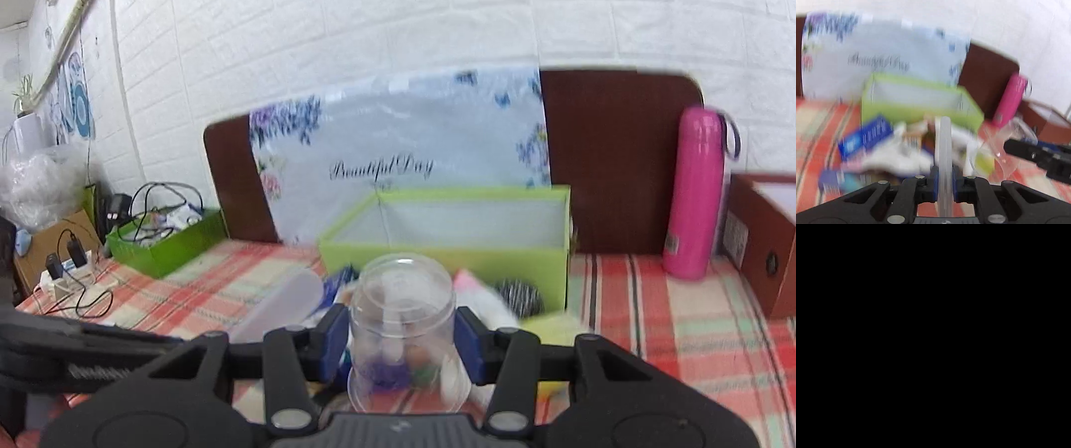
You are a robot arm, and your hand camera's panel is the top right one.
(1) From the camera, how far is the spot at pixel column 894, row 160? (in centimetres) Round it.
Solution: 22 centimetres from the camera.
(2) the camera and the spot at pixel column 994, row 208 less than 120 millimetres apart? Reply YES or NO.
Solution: YES
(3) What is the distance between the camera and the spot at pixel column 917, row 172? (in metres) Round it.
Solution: It's about 0.22 metres away.
